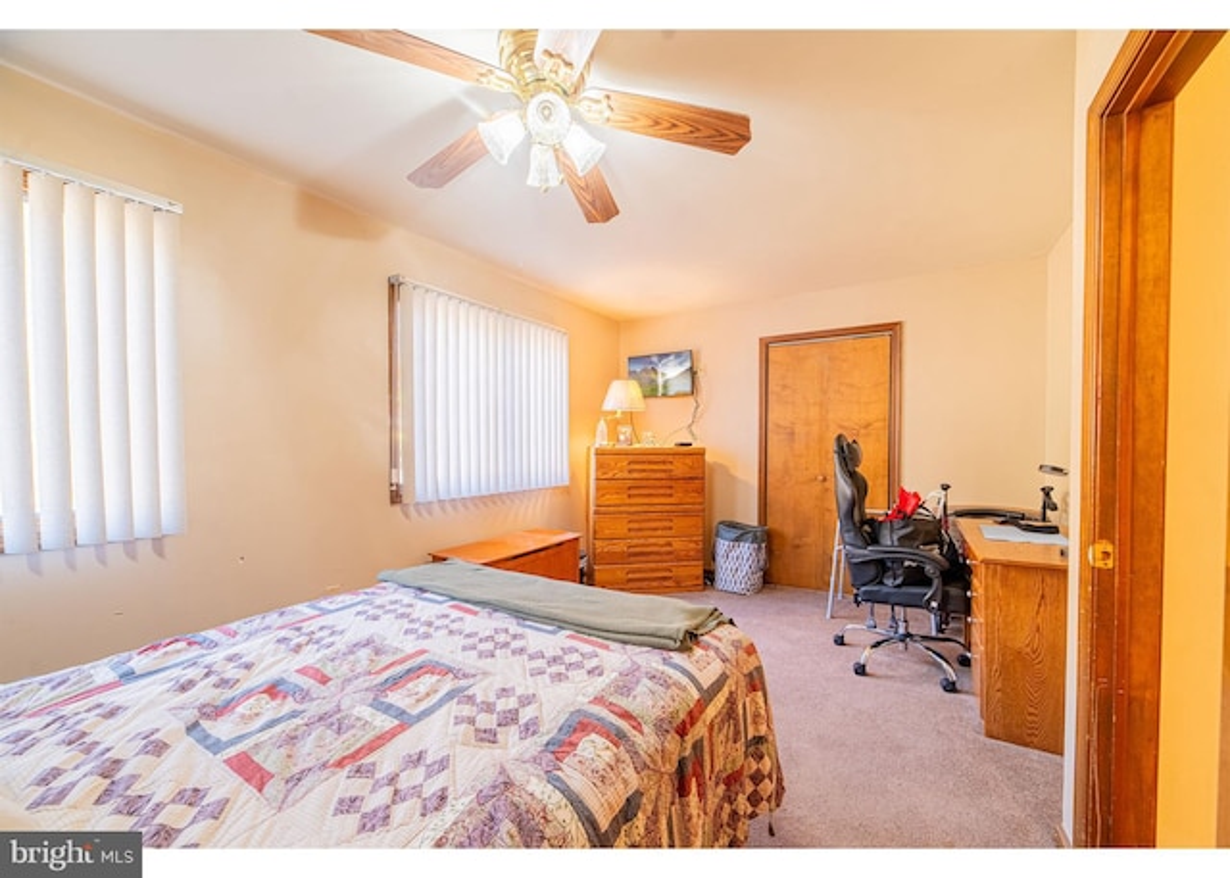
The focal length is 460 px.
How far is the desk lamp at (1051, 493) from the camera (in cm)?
243.4
